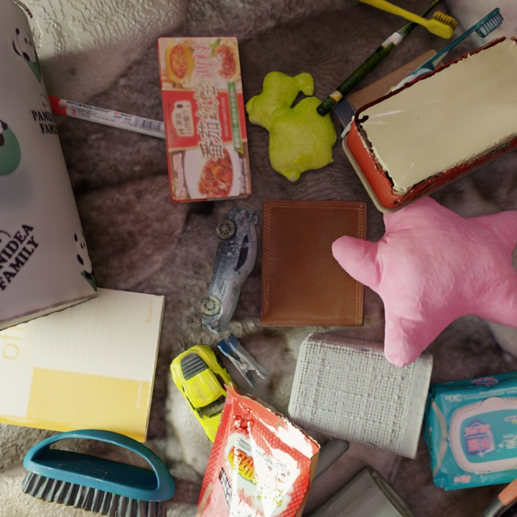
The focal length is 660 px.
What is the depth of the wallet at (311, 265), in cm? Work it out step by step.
Edges: (313, 201), (313, 326)
Actual span: about 11.9 cm
Span in pixels = 326 - 201 = 125 px
Distance = focal length * actual span / span in pixels = 660 * 11.9 / 125 = 62.8 cm
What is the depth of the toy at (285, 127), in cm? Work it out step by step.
Edges: (269, 72), (316, 169)
Actual span: about 10.3 cm
Span in pixels = sqrt((316 - 269)^2 + (169 - 72)^2) = 108 px
Distance = focal length * actual span / span in pixels = 660 * 10.3 / 108 = 62.9 cm
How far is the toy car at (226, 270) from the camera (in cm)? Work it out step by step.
Edges: (243, 208), (219, 333)
Actual span: about 12.0 cm
Span in pixels = sqrt((243 - 219)^2 + (333 - 208)^2) = 127 px
Distance = focal length * actual span / span in pixels = 660 * 12.0 / 127 = 62.4 cm
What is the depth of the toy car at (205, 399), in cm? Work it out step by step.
Edges: (172, 361), (216, 433)
Actual span: about 8.1 cm
Span in pixels = sqrt((216 - 172)^2 + (433 - 361)^2) = 84 px
Distance = focal length * actual span / span in pixels = 660 * 8.1 / 84 = 63.6 cm
